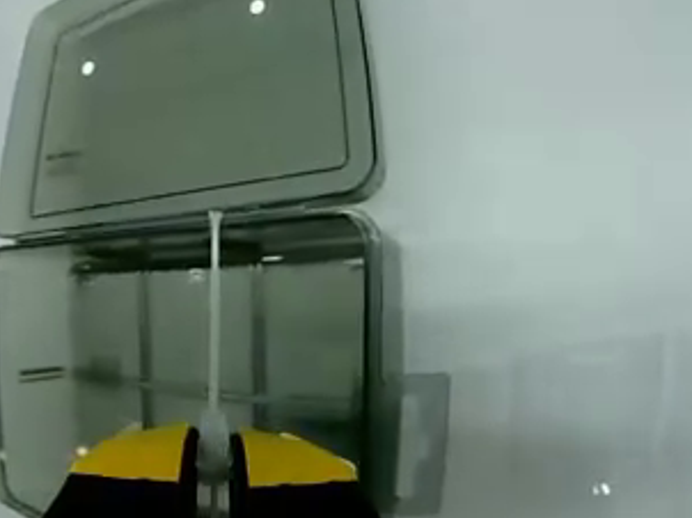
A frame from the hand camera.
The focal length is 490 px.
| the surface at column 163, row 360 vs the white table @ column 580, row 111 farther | surface at column 163, row 360 |
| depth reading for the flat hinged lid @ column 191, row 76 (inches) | 6.1 |
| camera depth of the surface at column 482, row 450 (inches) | 5.7 |
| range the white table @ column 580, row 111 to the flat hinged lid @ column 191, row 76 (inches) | 5.3 |
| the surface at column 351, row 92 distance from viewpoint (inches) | 5.0 |
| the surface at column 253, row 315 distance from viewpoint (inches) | 6.7 |
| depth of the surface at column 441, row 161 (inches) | 6.1 |
